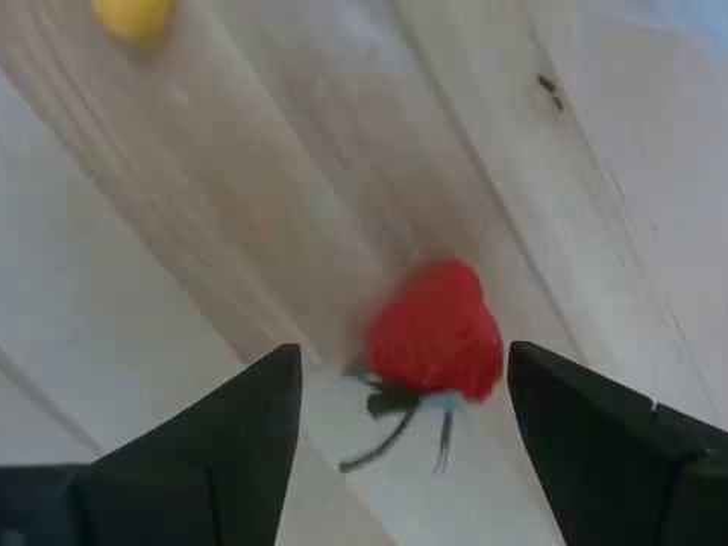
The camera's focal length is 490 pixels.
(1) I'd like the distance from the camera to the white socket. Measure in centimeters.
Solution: I don't see the white socket anywhere in the frame.
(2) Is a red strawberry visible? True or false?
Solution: True
